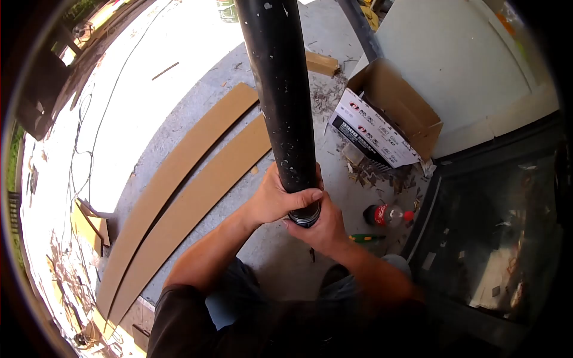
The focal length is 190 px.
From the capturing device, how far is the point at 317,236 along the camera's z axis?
0.319 meters

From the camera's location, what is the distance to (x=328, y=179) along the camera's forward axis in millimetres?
795

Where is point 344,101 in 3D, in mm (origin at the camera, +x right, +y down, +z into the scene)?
(200, -283, 594)

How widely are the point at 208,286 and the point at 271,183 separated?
0.227 meters

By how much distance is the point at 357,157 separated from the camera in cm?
80.9

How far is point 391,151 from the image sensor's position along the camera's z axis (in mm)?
621

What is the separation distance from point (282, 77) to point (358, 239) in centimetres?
78.4

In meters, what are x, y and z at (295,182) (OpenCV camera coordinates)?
(0.009, 0.002, 0.243)

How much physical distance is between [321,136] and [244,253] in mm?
626

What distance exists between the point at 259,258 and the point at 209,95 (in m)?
0.822

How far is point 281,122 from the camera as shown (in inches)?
6.89

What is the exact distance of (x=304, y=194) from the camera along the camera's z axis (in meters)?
0.251

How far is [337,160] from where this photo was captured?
0.810m

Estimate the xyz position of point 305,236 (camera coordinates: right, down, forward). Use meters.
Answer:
(0.030, 0.098, 0.319)

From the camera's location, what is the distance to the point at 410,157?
0.540 m

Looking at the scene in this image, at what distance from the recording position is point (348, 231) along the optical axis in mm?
775

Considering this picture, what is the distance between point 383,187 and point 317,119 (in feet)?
1.494

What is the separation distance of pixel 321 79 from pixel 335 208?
0.800 m
